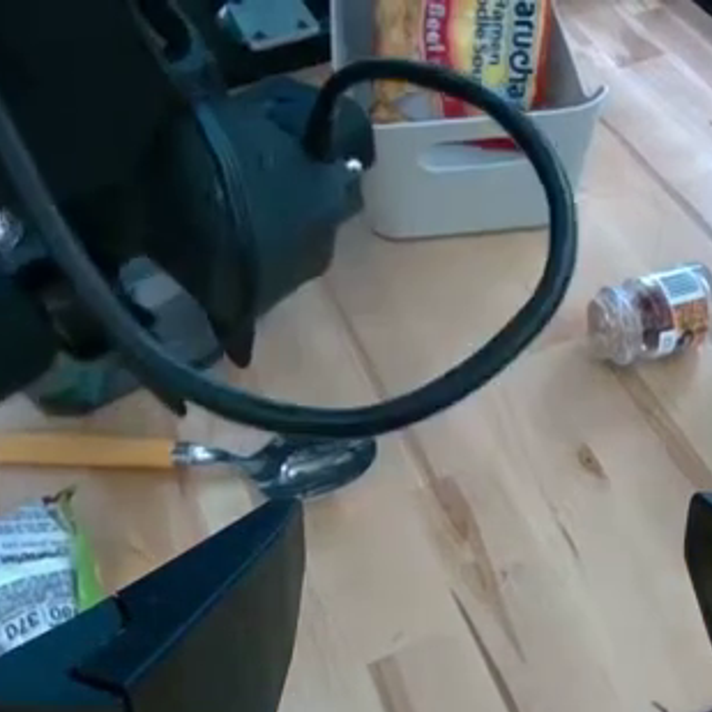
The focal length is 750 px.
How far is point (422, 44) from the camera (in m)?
0.43
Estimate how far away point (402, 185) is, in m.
0.39
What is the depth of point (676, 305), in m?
0.35
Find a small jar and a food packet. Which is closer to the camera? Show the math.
Small jar: pixel (657, 312), depth ≈ 35.1 cm
Food packet: pixel (478, 47), depth ≈ 43.1 cm
Comparison: 35.1 < 43.1
Closer to the camera: small jar
